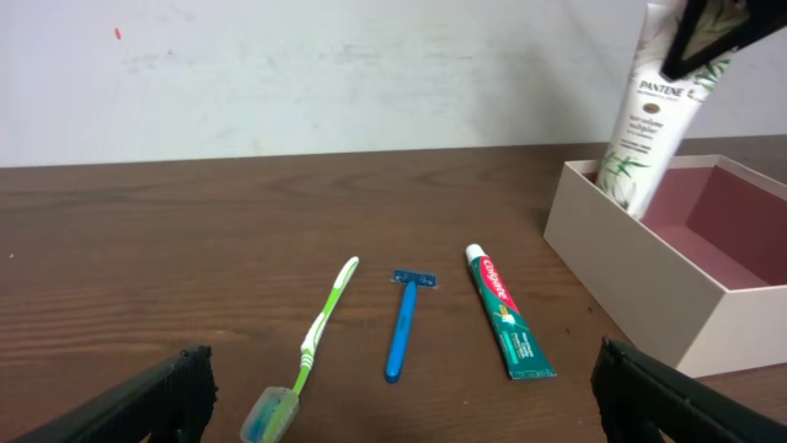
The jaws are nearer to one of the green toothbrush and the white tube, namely the green toothbrush.
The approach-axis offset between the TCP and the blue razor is 23.5 cm.
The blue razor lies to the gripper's right.
